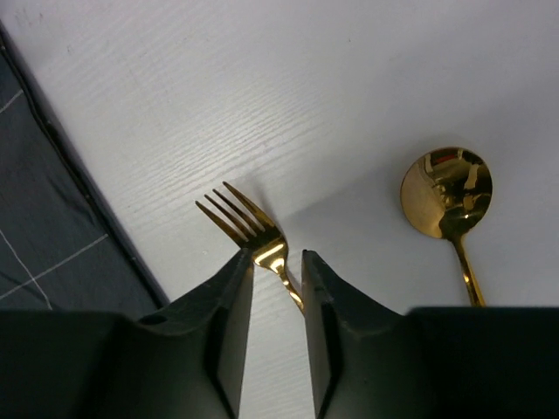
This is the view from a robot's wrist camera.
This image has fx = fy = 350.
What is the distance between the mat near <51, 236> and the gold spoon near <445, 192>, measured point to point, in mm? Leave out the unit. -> 219
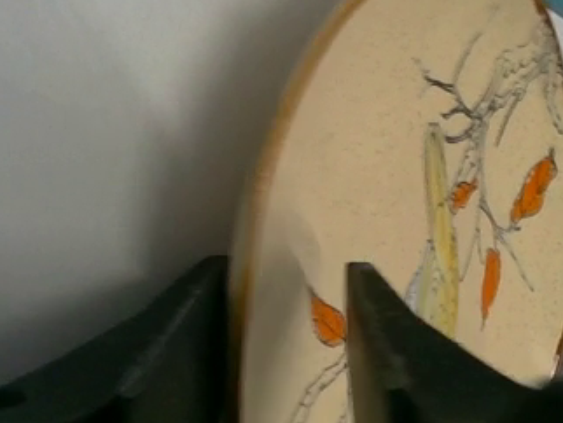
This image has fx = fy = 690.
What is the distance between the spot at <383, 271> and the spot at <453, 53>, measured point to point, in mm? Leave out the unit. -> 60
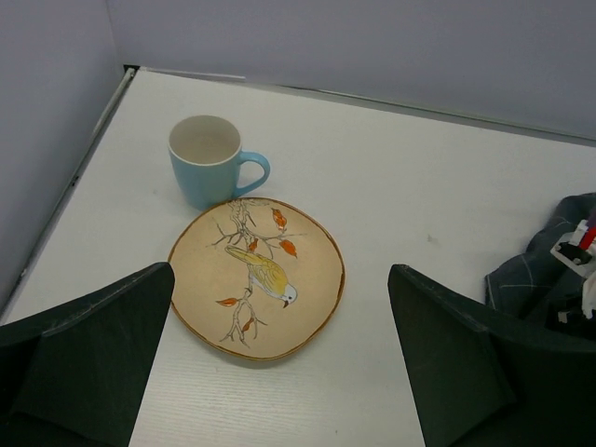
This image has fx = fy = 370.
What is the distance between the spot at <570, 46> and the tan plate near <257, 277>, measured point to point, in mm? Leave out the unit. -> 587
